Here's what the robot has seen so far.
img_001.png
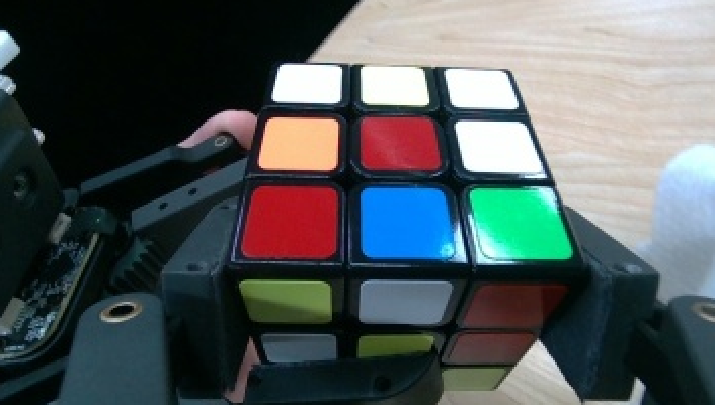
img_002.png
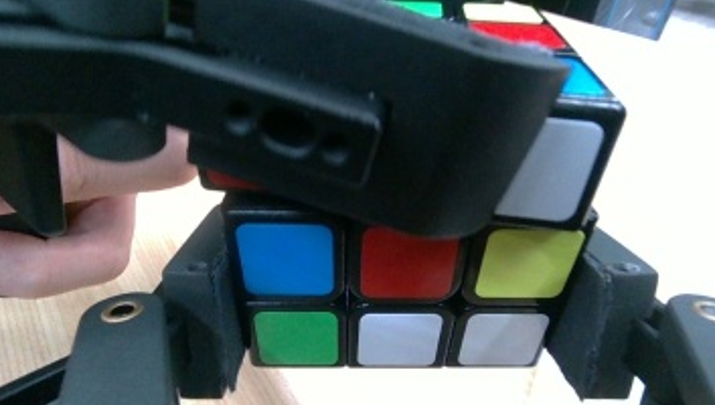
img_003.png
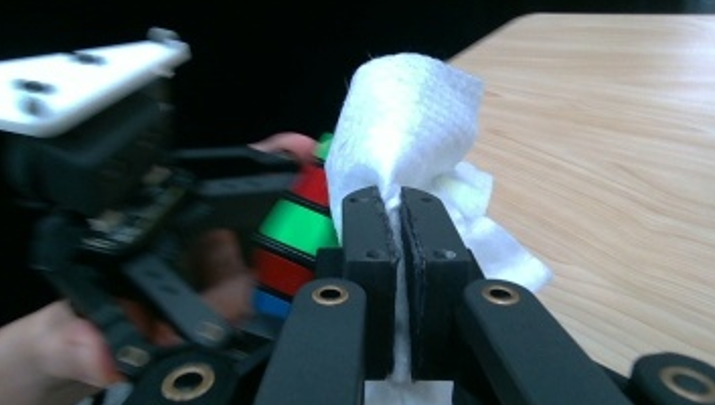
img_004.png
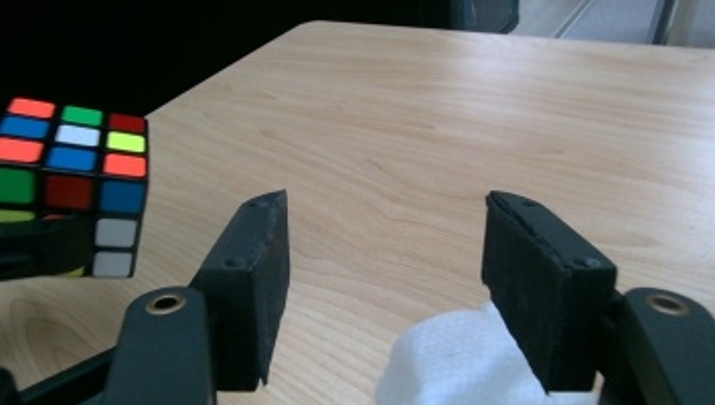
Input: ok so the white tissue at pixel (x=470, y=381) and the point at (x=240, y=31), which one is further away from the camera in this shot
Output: The point at (x=240, y=31) sits farther back.
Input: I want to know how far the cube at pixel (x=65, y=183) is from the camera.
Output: 166 millimetres, roughly.
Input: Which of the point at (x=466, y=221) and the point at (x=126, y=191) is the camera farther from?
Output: The point at (x=466, y=221).
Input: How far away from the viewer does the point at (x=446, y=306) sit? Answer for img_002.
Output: It's 93 millimetres away.
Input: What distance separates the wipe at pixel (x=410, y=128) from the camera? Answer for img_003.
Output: That's 122 millimetres.
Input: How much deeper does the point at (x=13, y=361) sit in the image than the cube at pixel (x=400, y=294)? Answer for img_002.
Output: 78 millimetres.
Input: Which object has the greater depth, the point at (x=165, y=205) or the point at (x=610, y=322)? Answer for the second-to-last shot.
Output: I'd go with the point at (x=610, y=322).
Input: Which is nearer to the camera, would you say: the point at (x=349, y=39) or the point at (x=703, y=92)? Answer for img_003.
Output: Pretty sure it's the point at (x=703, y=92).
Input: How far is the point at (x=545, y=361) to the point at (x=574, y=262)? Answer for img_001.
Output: Straight line: 119 millimetres.
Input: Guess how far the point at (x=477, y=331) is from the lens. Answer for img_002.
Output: Close to 97 millimetres.
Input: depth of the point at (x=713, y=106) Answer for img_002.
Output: It's roughly 333 millimetres from the lens.
